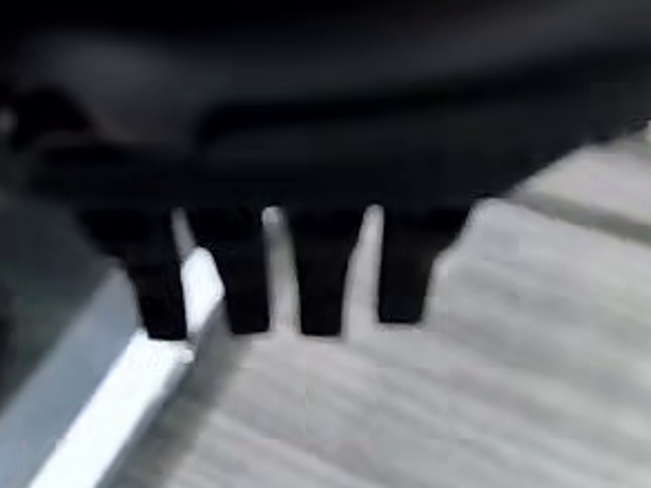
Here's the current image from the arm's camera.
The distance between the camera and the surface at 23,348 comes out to 0.517 metres.
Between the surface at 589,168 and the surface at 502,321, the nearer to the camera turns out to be the surface at 502,321.
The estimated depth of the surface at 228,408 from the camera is 0.639 metres.
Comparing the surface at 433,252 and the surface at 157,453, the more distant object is the surface at 157,453.
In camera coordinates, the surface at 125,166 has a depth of 0.055 metres.
